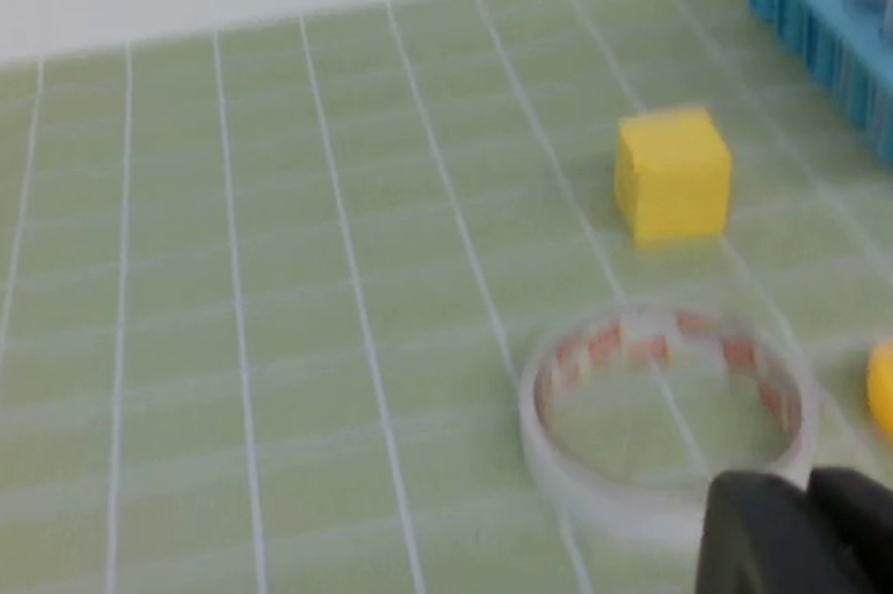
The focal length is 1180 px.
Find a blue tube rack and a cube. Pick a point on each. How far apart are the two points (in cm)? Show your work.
Blue tube rack: at (876, 84), depth ≈ 52.1 cm
Cube: at (673, 162), depth ≈ 48.3 cm
Difference in the image plane ≈ 10.4 cm
Depth difference = 52.1 − 48.3 = 3.8 cm
Total distance = √(difference in the image plane² + depth difference²) = √(10.4² + 3.8²) = 11.1 cm
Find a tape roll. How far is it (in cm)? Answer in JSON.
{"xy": [638, 334], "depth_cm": 44.6}
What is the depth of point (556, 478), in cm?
39.1
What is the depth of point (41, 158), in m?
0.622
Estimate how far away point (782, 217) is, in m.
0.507
